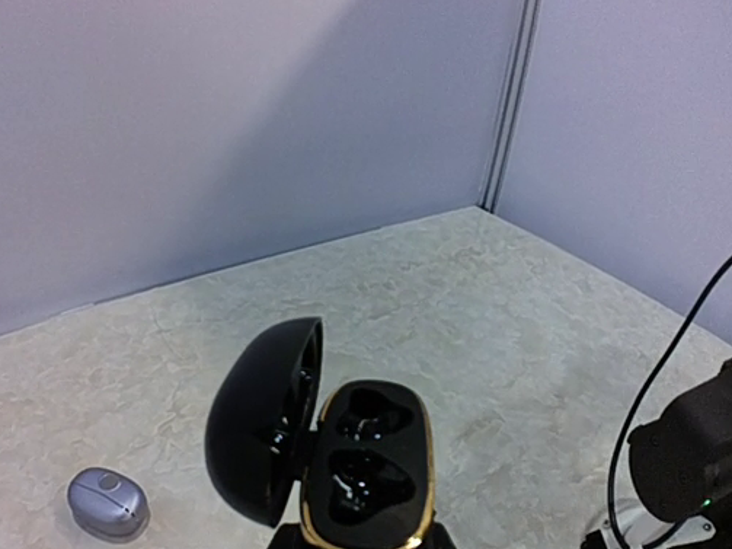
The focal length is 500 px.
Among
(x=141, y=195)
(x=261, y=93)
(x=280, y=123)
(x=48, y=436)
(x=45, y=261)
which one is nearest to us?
(x=48, y=436)

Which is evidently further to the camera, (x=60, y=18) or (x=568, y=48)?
(x=568, y=48)

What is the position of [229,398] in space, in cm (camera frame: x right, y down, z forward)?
(-2.4, 2.2, 8.4)

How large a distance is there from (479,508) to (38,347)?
467 millimetres

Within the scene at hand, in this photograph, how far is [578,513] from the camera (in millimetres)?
367

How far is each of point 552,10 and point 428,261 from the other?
1.820 feet

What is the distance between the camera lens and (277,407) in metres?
0.08

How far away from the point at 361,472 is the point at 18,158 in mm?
513

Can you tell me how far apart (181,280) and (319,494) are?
0.60m

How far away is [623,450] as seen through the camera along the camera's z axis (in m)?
0.43

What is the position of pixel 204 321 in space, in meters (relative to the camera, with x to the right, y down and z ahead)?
(-0.183, 0.052, 0.539)

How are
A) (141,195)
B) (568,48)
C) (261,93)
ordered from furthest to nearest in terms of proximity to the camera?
1. (568,48)
2. (261,93)
3. (141,195)

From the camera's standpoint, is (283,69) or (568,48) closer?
(283,69)

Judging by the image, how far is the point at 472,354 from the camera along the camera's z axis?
1.813ft

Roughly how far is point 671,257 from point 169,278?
0.80 metres

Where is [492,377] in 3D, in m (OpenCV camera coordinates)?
(0.138, 0.112, 0.519)

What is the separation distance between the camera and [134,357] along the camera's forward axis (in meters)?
0.47

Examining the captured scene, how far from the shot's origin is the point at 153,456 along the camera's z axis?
0.37 metres

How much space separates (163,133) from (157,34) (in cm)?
11.5

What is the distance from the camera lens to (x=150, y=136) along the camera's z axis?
51.1 cm

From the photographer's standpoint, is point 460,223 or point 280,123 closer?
point 280,123

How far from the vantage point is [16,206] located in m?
0.43

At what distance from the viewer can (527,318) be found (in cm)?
63.5
